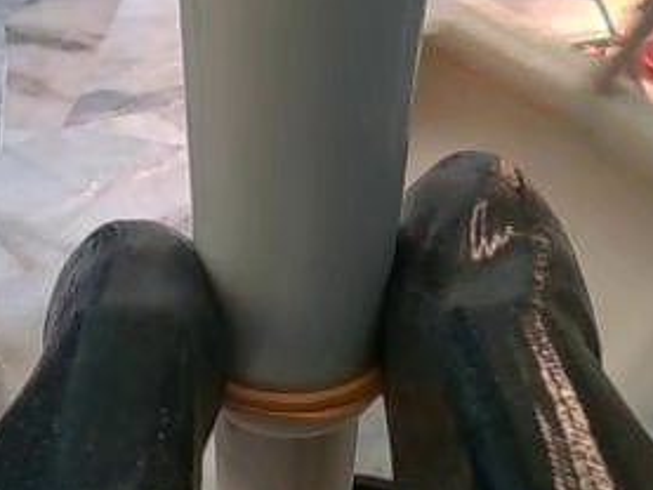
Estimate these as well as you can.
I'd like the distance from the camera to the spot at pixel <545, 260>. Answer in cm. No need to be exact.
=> 9 cm or so.
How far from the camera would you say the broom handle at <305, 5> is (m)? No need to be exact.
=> Roughly 0.07 m.
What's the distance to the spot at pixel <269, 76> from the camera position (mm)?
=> 79 mm or so.
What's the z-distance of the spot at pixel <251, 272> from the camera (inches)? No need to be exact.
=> Roughly 4 in.
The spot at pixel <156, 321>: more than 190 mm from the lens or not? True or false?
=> False.
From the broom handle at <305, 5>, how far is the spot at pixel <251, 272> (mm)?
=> ~27 mm
